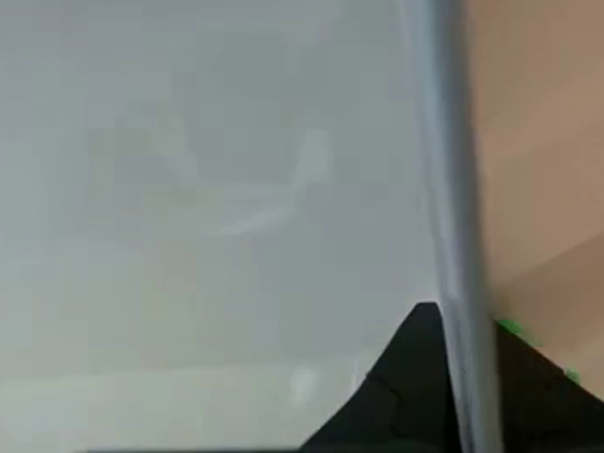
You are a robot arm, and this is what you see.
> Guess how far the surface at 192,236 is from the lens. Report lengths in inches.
8.7 in
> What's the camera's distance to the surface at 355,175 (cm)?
19.7 cm
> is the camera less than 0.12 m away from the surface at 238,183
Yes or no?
No
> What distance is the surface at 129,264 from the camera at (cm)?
22.6 cm
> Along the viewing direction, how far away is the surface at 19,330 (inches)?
9.5 in
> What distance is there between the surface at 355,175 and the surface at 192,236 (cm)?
6.8 cm
